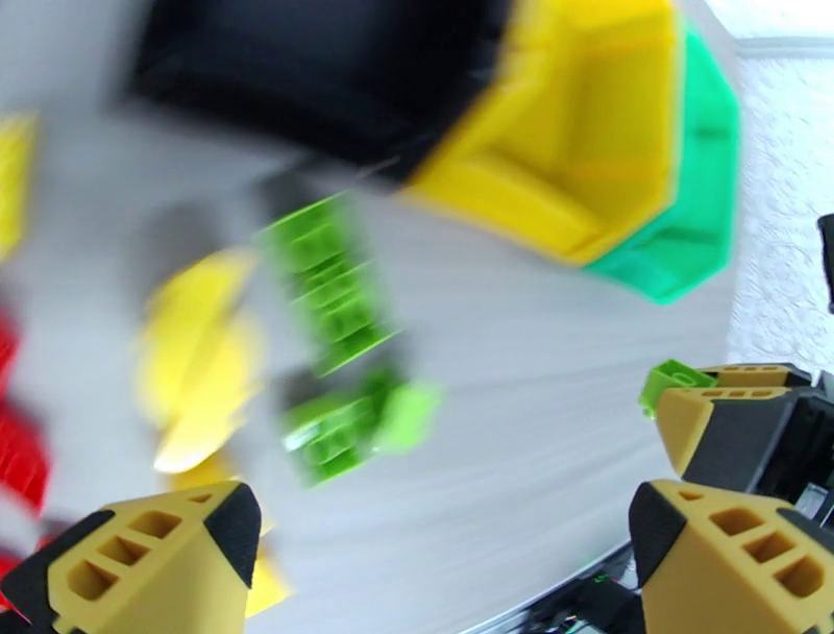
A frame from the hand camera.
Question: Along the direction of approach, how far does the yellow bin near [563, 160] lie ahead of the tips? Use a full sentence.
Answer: The along-axis distance from the fingertips to the yellow bin near [563, 160] works out to 20.4 centimeters.

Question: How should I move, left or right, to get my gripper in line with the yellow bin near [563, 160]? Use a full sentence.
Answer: To line up with the yellow bin near [563, 160], the gripper must shift right.

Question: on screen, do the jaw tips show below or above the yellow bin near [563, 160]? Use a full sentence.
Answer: In the photo, the jaw tips are below the yellow bin near [563, 160].

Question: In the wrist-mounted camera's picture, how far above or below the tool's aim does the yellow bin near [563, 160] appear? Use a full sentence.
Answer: According to the wrist camera, the yellow bin near [563, 160] sits relative to the claw's center line at 5.0 centimeters up.

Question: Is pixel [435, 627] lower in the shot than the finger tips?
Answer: Yes.

